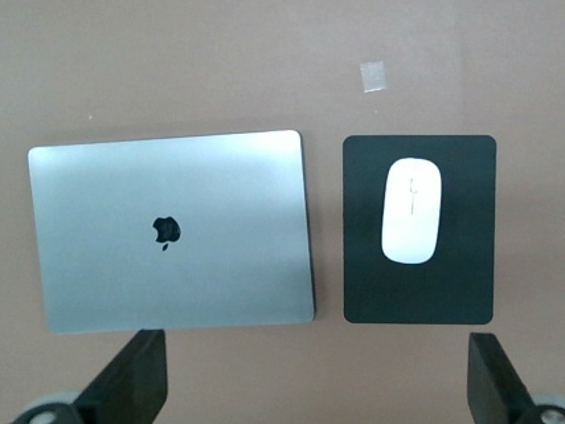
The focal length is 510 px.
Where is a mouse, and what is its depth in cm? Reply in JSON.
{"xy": [413, 184], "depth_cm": 53.2}
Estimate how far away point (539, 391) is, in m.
0.563
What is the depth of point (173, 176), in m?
0.552
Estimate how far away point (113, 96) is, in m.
0.559
